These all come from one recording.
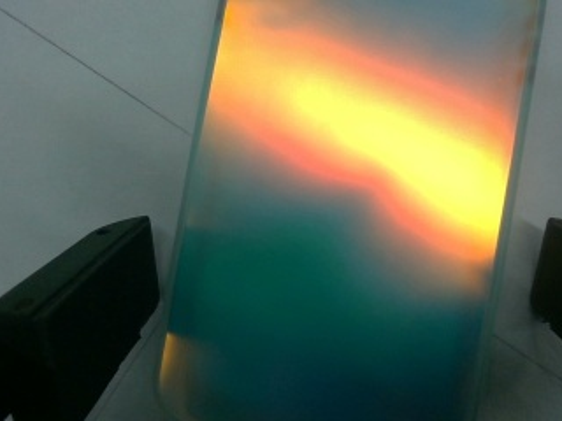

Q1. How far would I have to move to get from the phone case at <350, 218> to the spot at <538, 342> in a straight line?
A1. about 2.2 in

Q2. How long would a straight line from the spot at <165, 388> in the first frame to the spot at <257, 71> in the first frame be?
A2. about 3.3 in

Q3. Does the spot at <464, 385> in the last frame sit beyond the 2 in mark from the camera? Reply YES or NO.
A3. YES

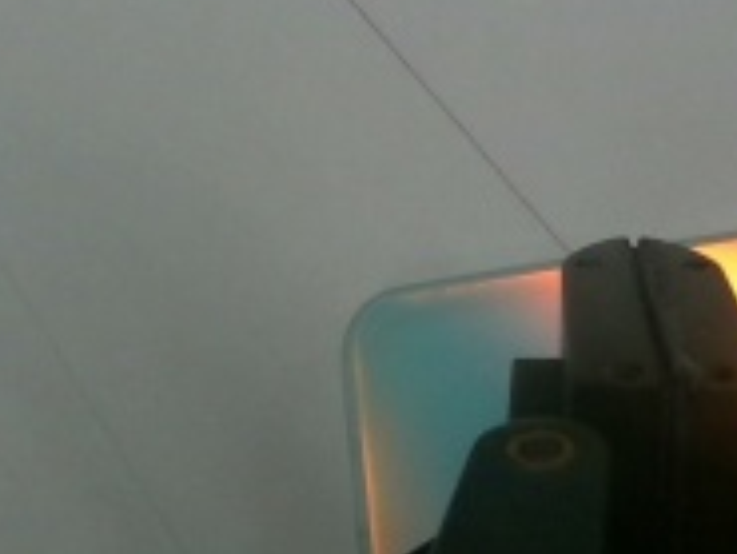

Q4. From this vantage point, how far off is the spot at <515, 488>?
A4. about 2.6 in

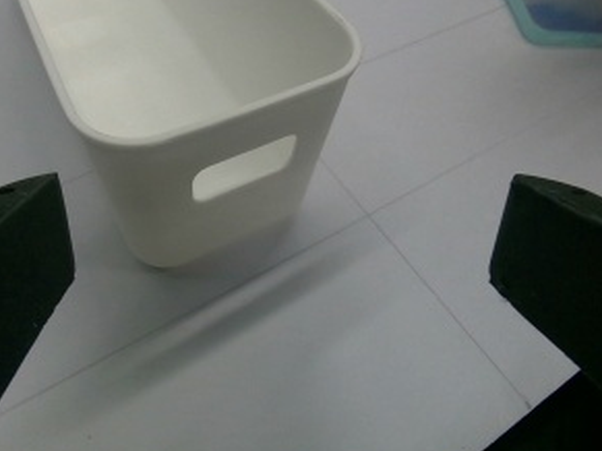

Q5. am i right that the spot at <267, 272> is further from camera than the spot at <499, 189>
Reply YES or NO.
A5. NO

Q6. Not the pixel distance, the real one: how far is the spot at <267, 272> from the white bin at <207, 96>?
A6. about 4.6 in

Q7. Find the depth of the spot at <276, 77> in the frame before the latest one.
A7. about 7.7 in

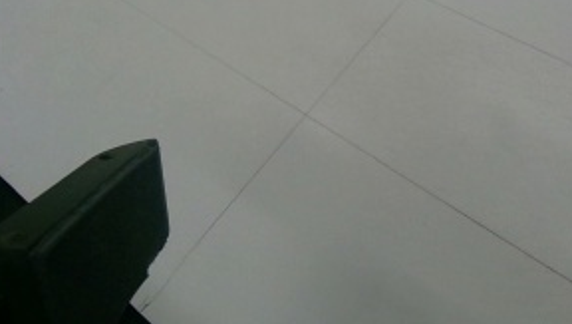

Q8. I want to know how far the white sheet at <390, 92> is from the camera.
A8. about 8.1 in

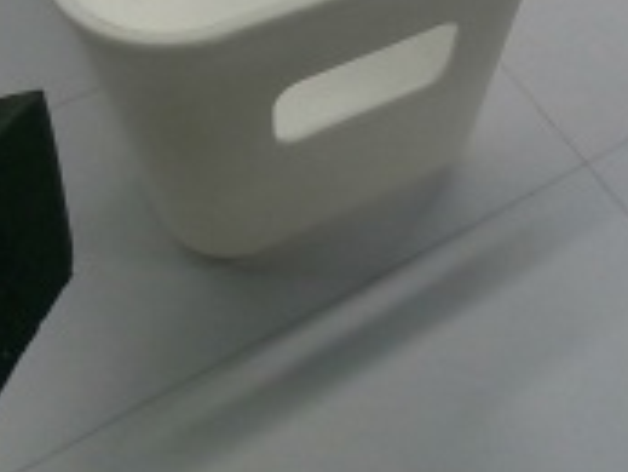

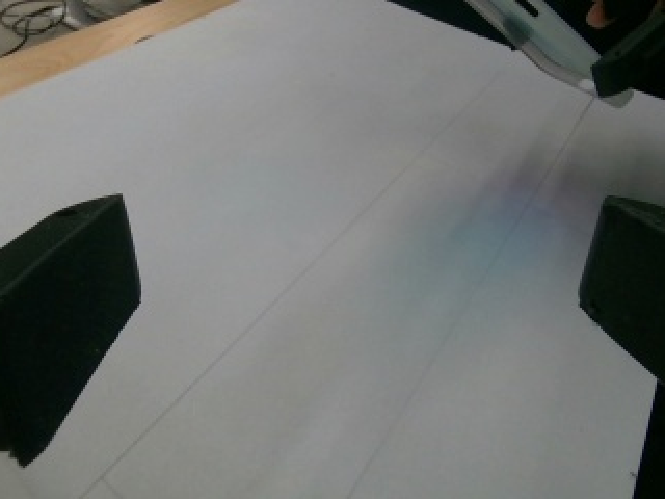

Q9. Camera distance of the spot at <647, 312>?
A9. about 2.9 in

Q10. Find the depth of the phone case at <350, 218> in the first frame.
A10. about 3.7 in

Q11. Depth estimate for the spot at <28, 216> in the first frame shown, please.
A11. about 4.2 in

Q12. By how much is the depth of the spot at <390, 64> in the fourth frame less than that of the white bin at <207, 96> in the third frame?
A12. 1.9 in

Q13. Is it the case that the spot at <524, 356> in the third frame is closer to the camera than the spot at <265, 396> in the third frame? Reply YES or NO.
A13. NO

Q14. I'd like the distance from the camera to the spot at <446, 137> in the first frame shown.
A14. about 3.6 in

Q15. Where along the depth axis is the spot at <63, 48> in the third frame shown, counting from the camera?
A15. about 10.4 in

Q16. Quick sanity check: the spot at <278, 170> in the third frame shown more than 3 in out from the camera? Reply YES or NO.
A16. YES

